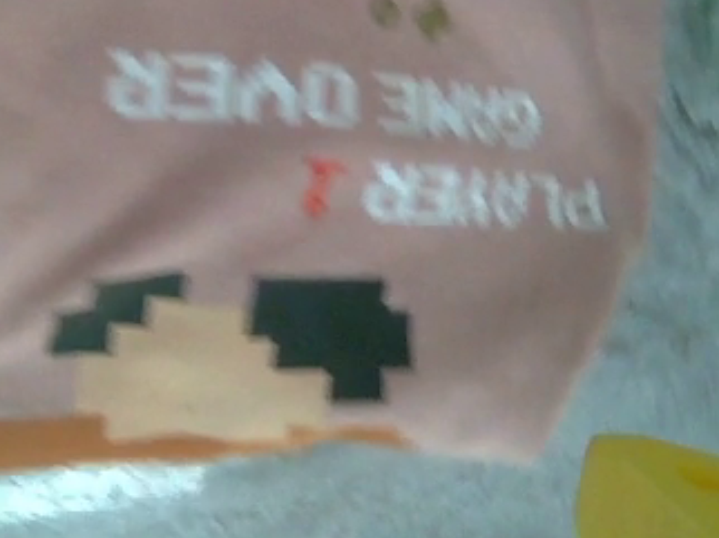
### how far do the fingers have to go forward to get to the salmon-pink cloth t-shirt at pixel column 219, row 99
The salmon-pink cloth t-shirt at pixel column 219, row 99 is 10.1 centimetres ahead.

